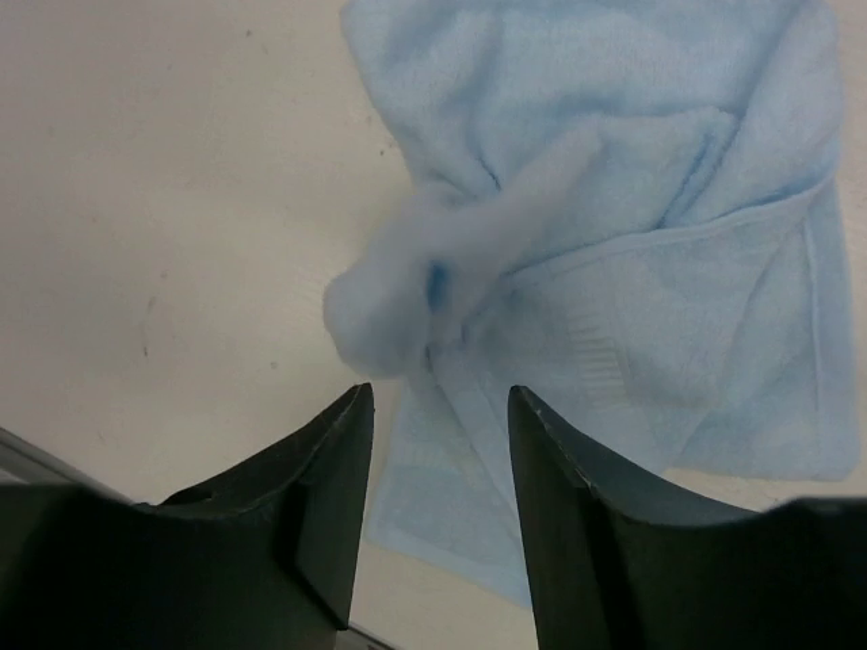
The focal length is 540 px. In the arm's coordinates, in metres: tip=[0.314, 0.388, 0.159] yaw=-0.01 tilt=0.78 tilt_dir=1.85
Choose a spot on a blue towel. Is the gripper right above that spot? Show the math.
Blue towel: at (615, 243)
Spot straight below the gripper: (514, 331)
Offset right in the image: about 0.050 m
Offset up in the image: about 0.046 m
Image right, in the arm's axes = (cos(yaw), sin(yaw)) = (cos(-0.01), sin(-0.01)) = (1.000, -0.010)
Image up, in the arm's axes = (-sin(yaw), cos(yaw)) = (0.010, 1.000)
Move = offset right * image right + offset up * image up = 0.050 * (1.000, -0.010) + 0.046 * (0.010, 1.000) = (0.050, 0.045) m
Goal = tip + move = (0.314, 0.388) + (0.050, 0.045) = (0.364, 0.433) m
Distance to move = sqrt(0.050^2 + 0.045^2) = 0.067 m
Lined up (within 0.02 m)? 0.067 >= 0.02, so no
